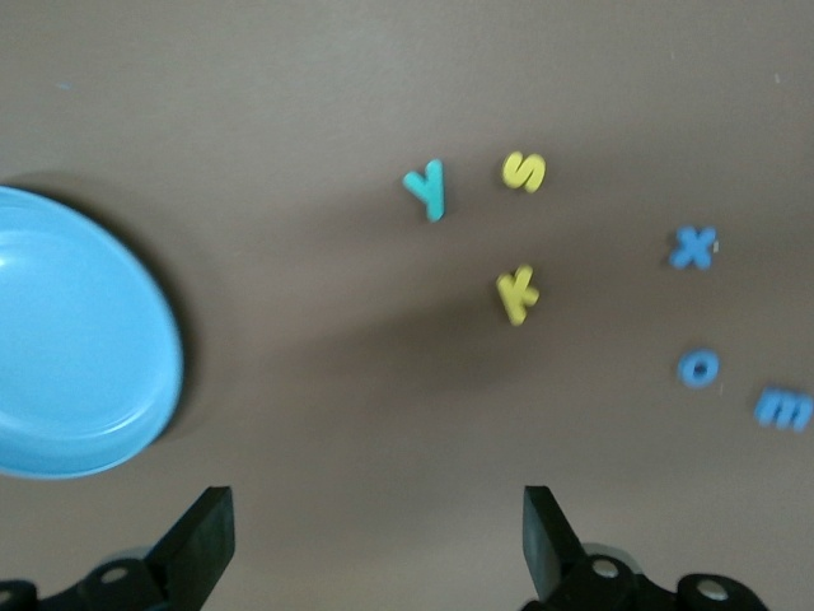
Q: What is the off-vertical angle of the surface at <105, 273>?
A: 74 deg
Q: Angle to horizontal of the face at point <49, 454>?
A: 27 deg
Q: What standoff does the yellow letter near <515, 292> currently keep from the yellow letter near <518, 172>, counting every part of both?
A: 4.7 cm
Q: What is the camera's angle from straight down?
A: 19 deg
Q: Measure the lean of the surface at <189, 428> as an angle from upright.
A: 90 deg
